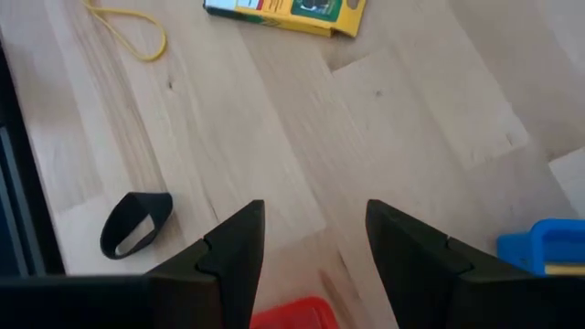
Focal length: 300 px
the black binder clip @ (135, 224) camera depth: 21.0 cm
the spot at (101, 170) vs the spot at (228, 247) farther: the spot at (101, 170)
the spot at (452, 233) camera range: 18.5 cm
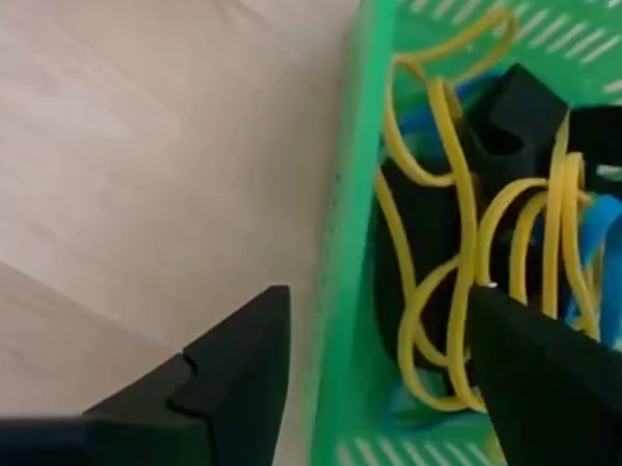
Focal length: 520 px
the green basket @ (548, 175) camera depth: 13.3 cm
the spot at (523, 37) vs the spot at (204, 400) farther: the spot at (523, 37)
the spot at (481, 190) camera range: 13.0 cm
